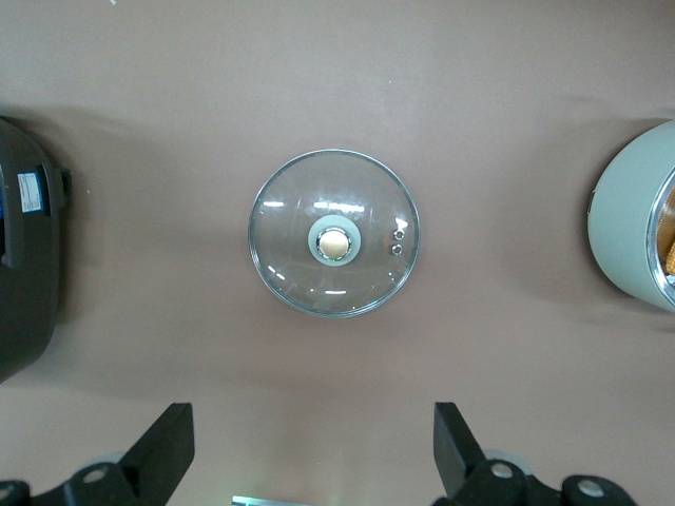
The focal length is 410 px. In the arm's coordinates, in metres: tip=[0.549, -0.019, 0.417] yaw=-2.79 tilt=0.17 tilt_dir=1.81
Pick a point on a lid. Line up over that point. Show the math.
Lid: at (333, 226)
Going straight down, the gripper lands at: (337, 231)
Gap right in the picture ≈ -0.005 m
Gap up in the picture ≈ 0.007 m
Picture right, in the arm's axes = (cos(yaw), sin(yaw)) = (cos(-2.79), sin(-2.79)) = (-0.939, -0.344)
Picture up, in the arm's axes = (-sin(yaw), cos(yaw)) = (0.344, -0.939)
Move = gap right * picture right + gap up * picture up = -0.005 * (-0.939, -0.344) + 0.007 * (0.344, -0.939) = (0.007, -0.005) m
Goal = tip + move = (0.549, -0.019) + (0.007, -0.005) = (0.556, -0.024) m
Length of the move = sqrt(0.007^2 + (-0.005)^2) = 0.009 m
Already lined up (within 0.02 m)? 0.009 < 0.02, so yes
